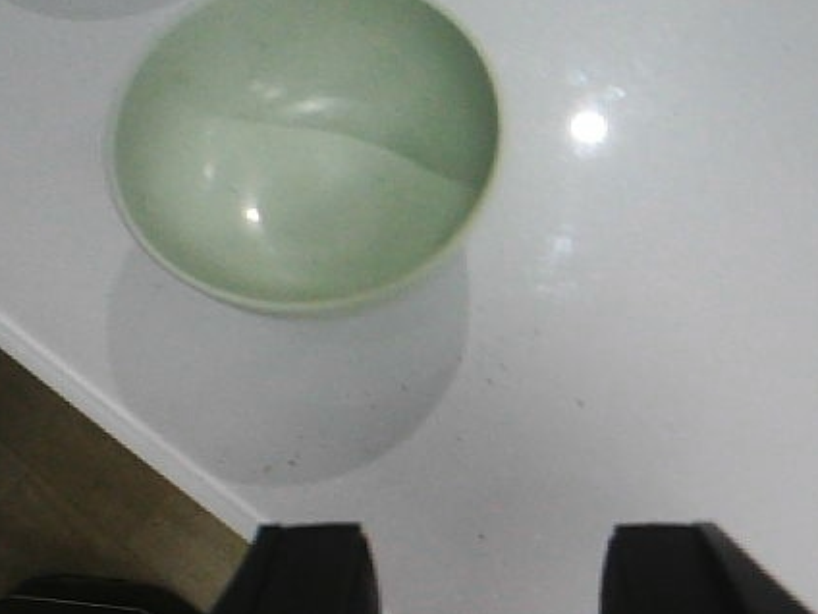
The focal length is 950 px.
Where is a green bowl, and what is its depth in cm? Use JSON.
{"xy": [303, 141], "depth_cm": 37.3}
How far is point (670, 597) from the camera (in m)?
0.096
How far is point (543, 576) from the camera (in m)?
0.331
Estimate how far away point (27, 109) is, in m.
0.388
